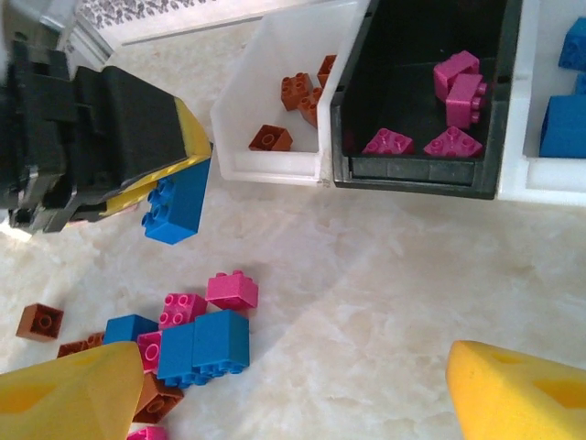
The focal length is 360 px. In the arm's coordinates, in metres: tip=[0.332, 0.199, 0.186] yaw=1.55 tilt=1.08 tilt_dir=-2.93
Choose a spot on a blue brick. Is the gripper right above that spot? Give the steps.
Blue brick: at (171, 222)
Going straight down, the gripper lands at: (401, 418)
Error right in the image ≈ -0.090 m
Error up in the image ≈ 0.090 m
Image right, in the arm's axes = (cos(yaw), sin(yaw)) = (cos(1.55), sin(1.55)) = (0.021, 1.000)
Image up, in the arm's axes = (-sin(yaw), cos(yaw)) = (-1.000, 0.021)
Move = error right × image right + error up × image up = -0.090 × (0.021, 1.000) + 0.090 × (-1.000, 0.021) = (-0.092, -0.088) m
Target = tip + move = (0.332, 0.199) + (-0.092, -0.088) = (0.240, 0.111) m
Length of the move = √((-0.092)² + (-0.088)²) = 0.127 m
Lined up (within 0.02 m)? 0.127 ≥ 0.02, so no
